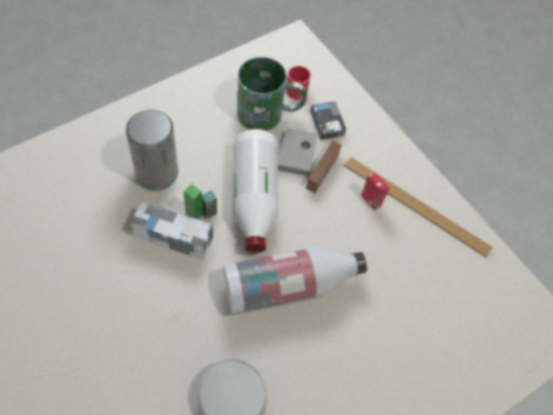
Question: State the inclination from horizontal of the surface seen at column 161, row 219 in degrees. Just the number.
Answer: 0

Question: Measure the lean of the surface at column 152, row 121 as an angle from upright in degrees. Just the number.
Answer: 90

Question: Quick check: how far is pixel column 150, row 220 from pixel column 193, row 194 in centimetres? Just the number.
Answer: 7.1

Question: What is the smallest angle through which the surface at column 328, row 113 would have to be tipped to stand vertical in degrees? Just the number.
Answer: 90

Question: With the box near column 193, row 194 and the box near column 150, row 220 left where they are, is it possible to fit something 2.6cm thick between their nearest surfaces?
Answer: no

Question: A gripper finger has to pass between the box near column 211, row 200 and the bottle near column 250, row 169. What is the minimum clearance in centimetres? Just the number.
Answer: 2.2

